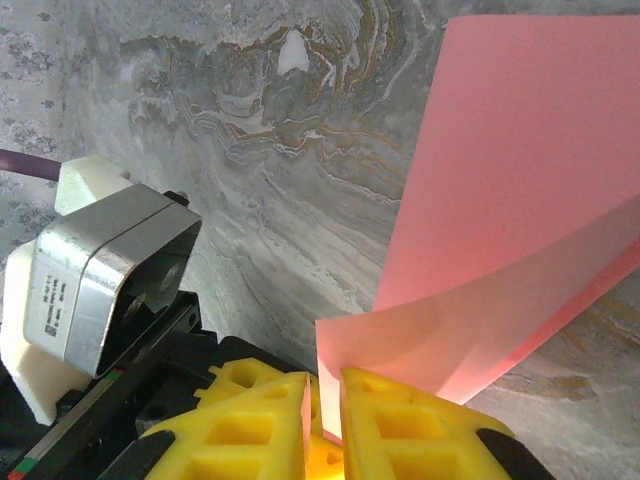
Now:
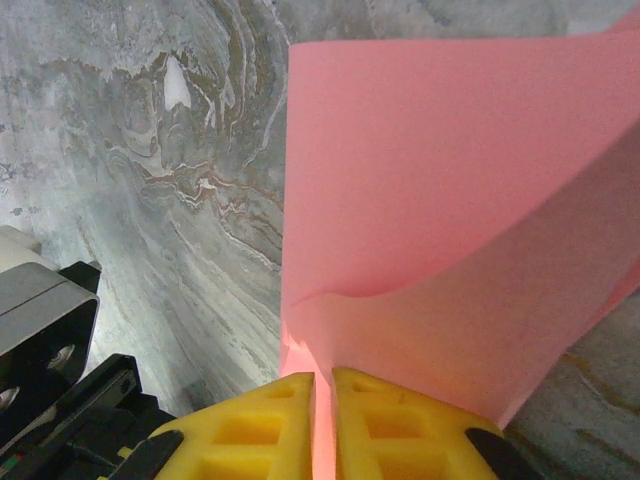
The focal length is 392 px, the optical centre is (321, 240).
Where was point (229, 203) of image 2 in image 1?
[336, 148]
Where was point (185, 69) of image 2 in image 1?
[307, 40]
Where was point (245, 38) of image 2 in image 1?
[379, 13]
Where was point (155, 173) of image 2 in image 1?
[252, 130]
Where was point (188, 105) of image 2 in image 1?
[305, 69]
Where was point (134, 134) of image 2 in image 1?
[232, 98]
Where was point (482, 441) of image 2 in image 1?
on the gripper
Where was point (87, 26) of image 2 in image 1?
[194, 7]
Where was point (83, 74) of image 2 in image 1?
[178, 49]
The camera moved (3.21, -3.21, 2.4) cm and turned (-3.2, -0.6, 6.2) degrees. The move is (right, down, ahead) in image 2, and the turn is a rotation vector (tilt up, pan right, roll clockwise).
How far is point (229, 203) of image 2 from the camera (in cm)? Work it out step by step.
Same point in image 1: (336, 148)
Lens distortion: small
Without the rotation = (336, 148) rotated by (3.2, 0.6, -6.2) degrees = (329, 123)
Parallax in x = 329 - 229 = 100 px
Pixels from centre = 329 - 321 = 8 px
Depth = (focal length * move right - pixels from centre * move ahead) / parallax = (392 * 3.21 - 8 * 2.4) / 100 = (1258.32 - 19.2) / 100 = 1239.12 / 100 = 12.4 cm
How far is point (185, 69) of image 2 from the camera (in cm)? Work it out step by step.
Same point in image 1: (307, 40)
Lens distortion: small
Without the rotation = (307, 40) rotated by (3.2, 0.6, -6.2) degrees = (287, 14)
Parallax in x = 287 - 185 = 102 px
Pixels from centre = 287 - 321 = -34 px
Depth = (focal length * move right - pixels from centre * move ahead) / parallax = (392 * 3.21 - (-34) * 2.4) / 102 = (1258.32 - (-81.6)) / 102 = 1339.92 / 102 = 13.1 cm
